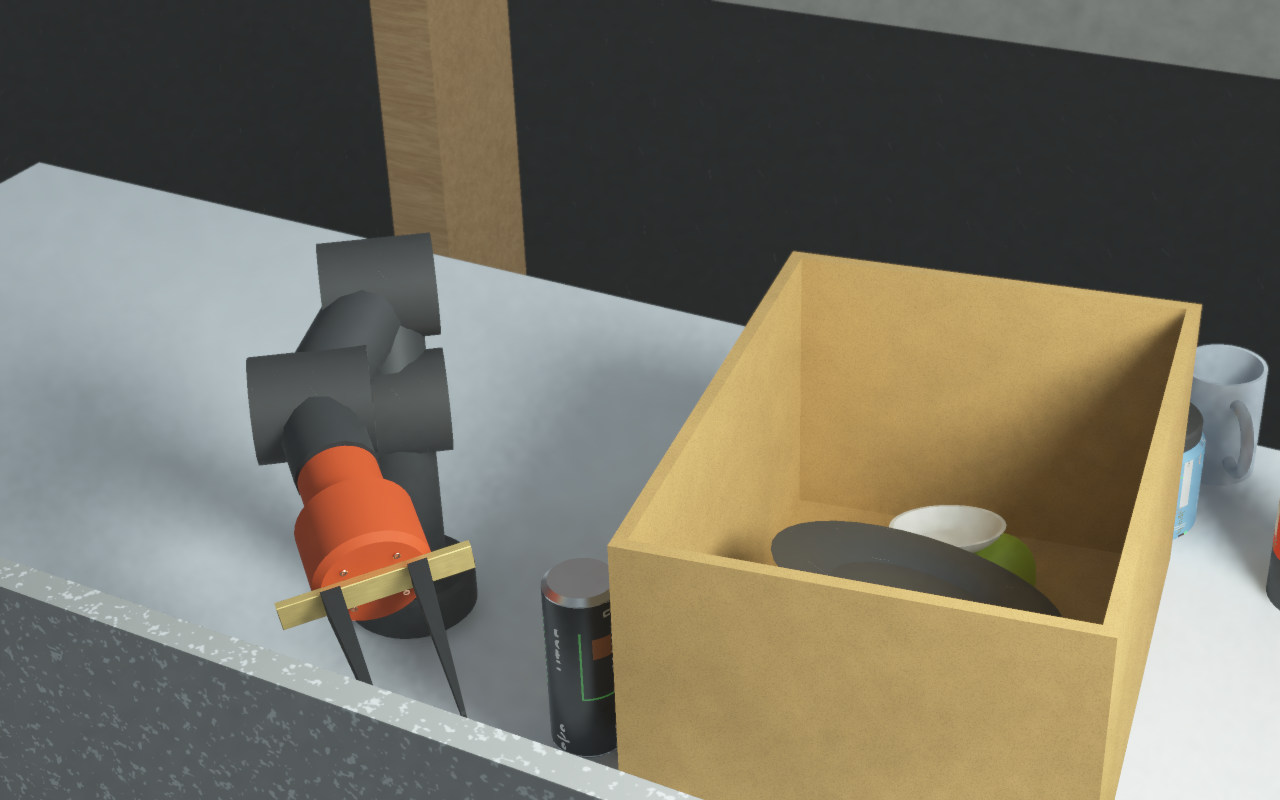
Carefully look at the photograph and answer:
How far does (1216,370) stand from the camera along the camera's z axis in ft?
5.439

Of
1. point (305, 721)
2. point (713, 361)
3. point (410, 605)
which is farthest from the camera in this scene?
point (713, 361)

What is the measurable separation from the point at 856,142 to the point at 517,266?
1031 mm

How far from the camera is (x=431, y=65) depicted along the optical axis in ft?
10.459

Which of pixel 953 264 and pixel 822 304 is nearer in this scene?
pixel 822 304

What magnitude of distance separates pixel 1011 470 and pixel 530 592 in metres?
0.378

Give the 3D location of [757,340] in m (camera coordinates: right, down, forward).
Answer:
(0.083, -0.042, 1.439)

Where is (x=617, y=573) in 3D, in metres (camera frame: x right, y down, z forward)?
(-0.013, 0.104, 1.224)

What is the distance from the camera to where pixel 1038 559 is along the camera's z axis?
1.558 meters

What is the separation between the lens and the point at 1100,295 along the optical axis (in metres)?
1.461

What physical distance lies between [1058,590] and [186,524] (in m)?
0.688

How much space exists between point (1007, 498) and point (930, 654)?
41.8cm

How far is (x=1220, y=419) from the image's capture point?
1.609m

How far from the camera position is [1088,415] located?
151.0 cm

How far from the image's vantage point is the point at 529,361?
184.8 cm

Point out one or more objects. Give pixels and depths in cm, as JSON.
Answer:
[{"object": "can", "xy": [579, 657], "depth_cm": 133.5}, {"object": "mug", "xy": [1228, 410], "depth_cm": 160.4}]

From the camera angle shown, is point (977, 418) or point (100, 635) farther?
point (977, 418)

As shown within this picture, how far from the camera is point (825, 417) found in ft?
5.217
